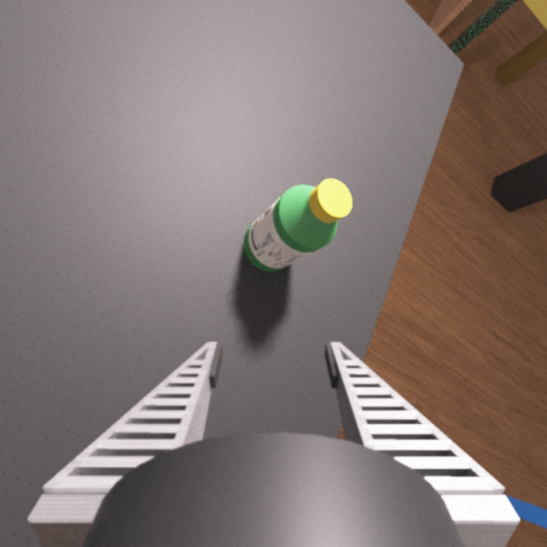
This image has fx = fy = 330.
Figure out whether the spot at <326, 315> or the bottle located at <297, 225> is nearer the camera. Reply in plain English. The bottle located at <297, 225> and the spot at <326, 315> differ in depth, and the closer of them is the bottle located at <297, 225>.
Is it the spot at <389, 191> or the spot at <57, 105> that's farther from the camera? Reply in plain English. Of the spot at <389, 191> and the spot at <57, 105>, the one with the larger depth is the spot at <389, 191>.
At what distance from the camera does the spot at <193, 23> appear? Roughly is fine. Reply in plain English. The distance between the camera and the spot at <193, 23> comes out to 372 millimetres.
